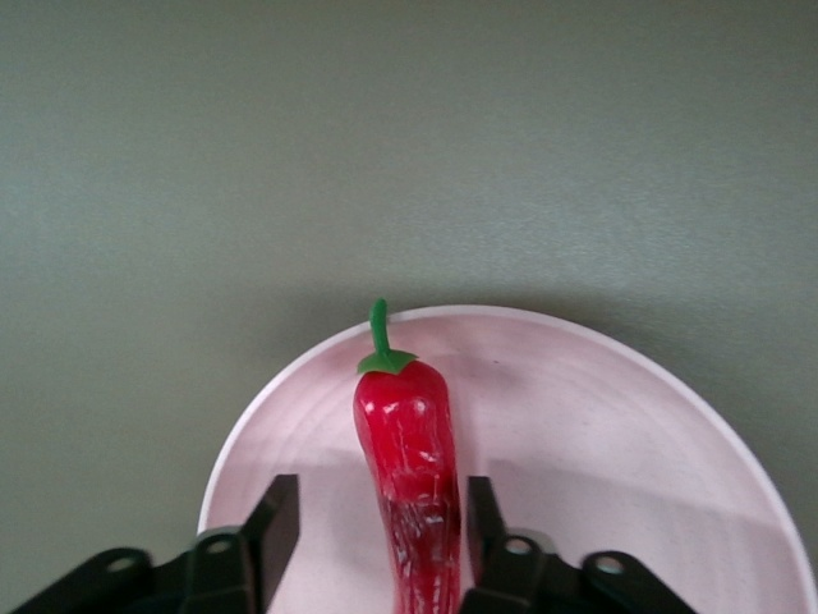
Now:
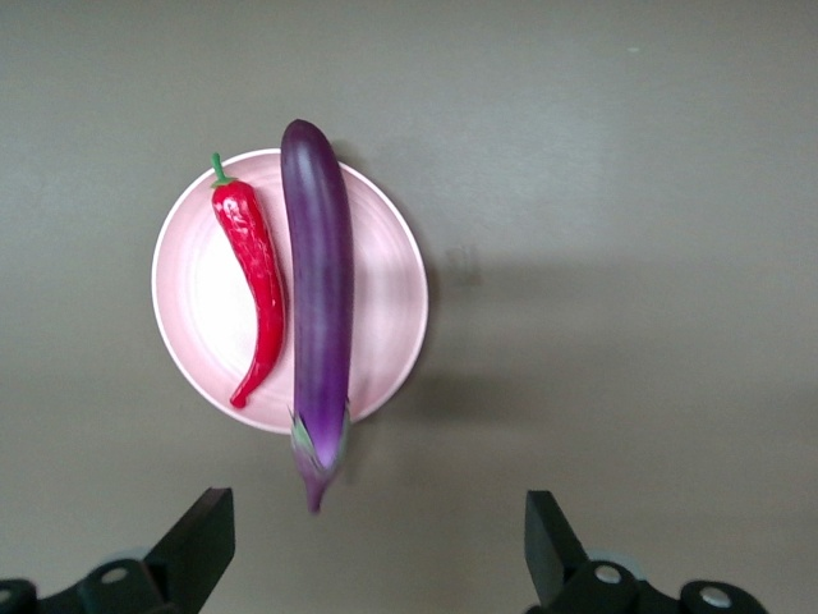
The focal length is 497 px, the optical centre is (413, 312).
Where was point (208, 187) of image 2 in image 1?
[347, 355]
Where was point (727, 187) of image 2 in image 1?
out of view
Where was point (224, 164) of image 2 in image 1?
[390, 322]
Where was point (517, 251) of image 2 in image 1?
out of view
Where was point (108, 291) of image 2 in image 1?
[124, 482]
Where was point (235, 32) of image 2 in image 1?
[443, 67]
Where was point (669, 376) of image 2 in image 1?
out of view
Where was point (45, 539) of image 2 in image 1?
out of view
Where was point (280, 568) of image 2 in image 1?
out of view
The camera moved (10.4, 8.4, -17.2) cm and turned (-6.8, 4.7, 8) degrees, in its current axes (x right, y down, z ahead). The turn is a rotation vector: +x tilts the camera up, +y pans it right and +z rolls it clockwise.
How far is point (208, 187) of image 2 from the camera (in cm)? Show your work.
In image 1: (347, 355)
Lens distortion: small
With the camera's turn undone = (347, 355) rotated by (6.8, -4.7, -8) degrees = (308, 308)
Shift in y = 308 - 187 = 121 px
Pixels from centre = 308 - 312 = -4 px
Depth = (focal length · move down - pixels from centre · move ahead) / shift = (497 · 8.4 - (-4) · (-17.2)) / 121 = (4174.8 - 68.8) / 121 = 4106 / 121 = 33.9 cm
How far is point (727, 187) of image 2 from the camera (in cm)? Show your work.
In image 1: out of view, so can't triangulate
Estimated depth ≈ 31.4 cm
